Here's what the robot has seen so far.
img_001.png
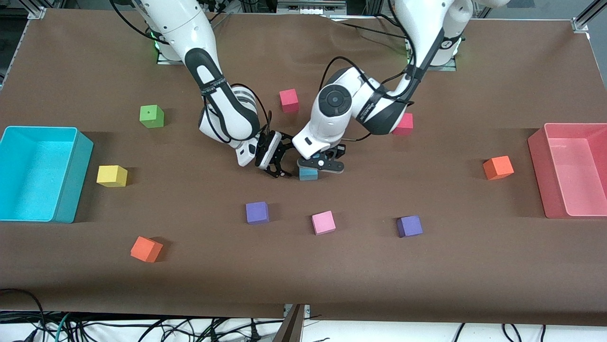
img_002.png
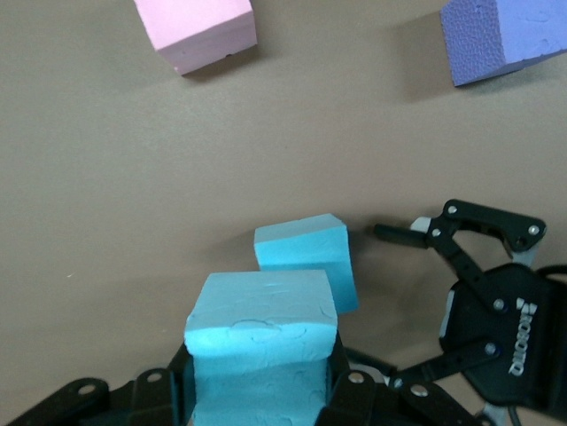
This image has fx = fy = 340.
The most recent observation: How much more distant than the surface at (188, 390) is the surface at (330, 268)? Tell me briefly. That's about 9 cm.
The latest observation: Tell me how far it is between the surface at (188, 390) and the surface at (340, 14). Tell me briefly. 27 cm
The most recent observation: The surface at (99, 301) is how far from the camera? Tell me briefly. The depth is 28 cm.
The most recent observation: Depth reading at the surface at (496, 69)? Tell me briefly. I'd say 23 cm.
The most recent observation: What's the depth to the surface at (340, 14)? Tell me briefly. Close to 26 cm.
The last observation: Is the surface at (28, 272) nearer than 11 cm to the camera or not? no
